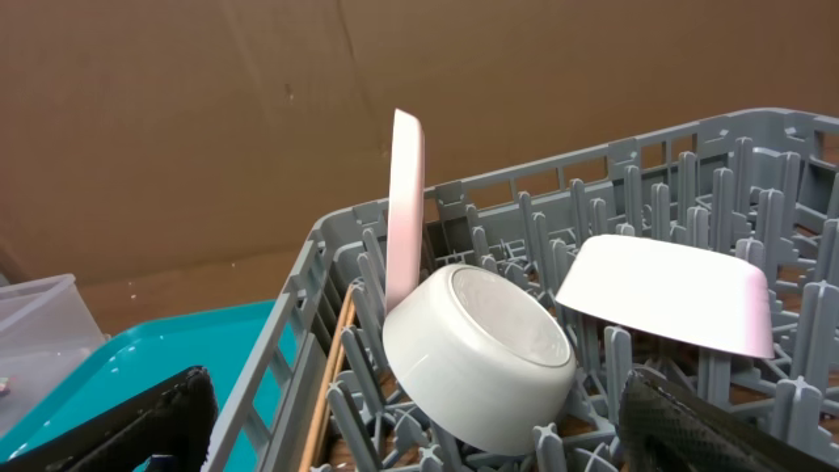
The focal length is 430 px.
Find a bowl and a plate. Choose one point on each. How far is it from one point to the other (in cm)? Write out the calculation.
Bowl: pixel (479, 354), depth ≈ 21.7 cm
Plate: pixel (405, 197), depth ≈ 28.0 cm
Offset in the image plane ≈ 9.4 cm
Depth offset = 28.0 - 21.7 = 6.3 cm
Distance = √(offset in the image plane² + depth offset²) = √(9.4² + 6.3²) = 11.3 cm
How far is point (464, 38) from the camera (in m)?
0.52
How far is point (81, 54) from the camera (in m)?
0.58
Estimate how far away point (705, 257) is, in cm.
21.3
